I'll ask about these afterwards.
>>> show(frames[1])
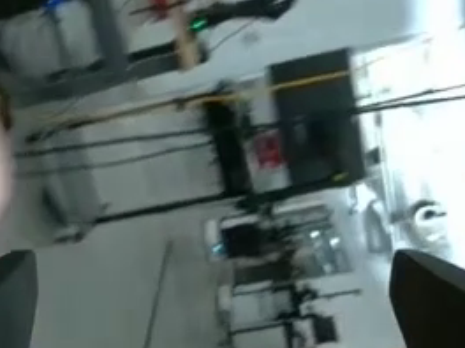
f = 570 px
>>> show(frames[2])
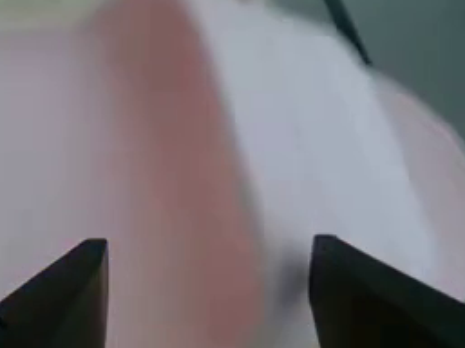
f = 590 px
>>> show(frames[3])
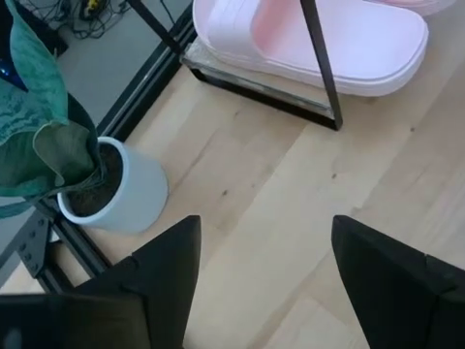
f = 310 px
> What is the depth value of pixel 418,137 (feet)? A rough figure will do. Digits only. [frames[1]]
16
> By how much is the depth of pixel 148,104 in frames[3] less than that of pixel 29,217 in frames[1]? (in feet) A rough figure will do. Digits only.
6
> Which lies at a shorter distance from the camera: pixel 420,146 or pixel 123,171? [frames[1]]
pixel 123,171
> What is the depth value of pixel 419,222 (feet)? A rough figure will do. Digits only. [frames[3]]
1
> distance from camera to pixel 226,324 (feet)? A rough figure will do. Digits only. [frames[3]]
1
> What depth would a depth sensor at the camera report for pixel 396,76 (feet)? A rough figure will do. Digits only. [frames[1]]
13
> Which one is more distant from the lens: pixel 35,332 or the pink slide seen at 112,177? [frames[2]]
pink slide seen at 112,177
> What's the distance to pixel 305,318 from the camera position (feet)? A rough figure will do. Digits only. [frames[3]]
1
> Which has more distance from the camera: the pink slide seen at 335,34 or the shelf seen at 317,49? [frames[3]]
pink slide
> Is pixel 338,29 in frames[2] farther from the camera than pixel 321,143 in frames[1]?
no
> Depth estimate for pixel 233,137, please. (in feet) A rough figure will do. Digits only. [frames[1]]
8
